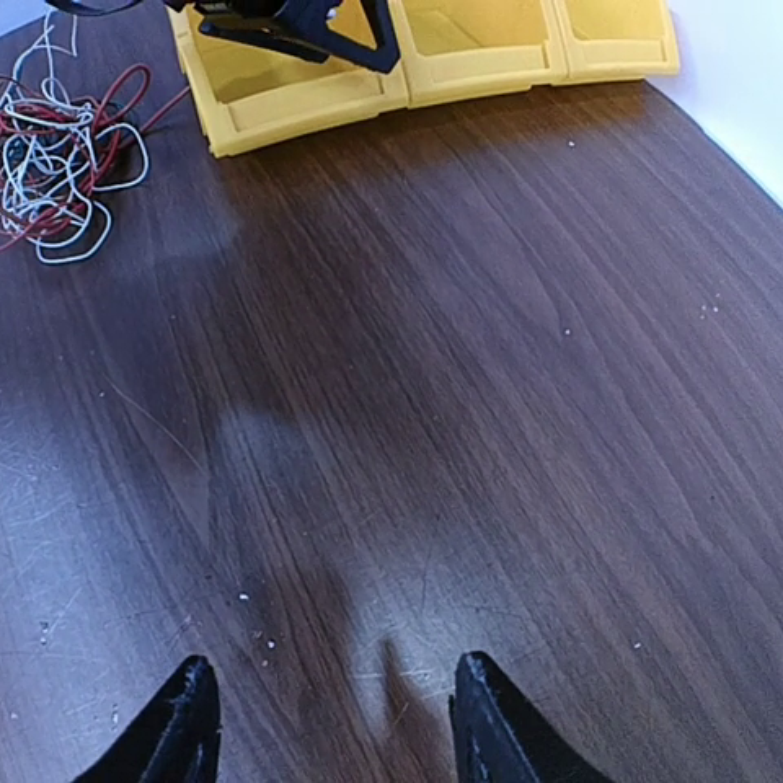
Gripper-to-yellow divided tray seen at <630, 44> alignment offset, please. Measure in mm.
221 right; 194 up

How far forward is the yellow divided tray seen at <630, 44>, measured from the fingertips along where the gripper points? Measure in mm.
326

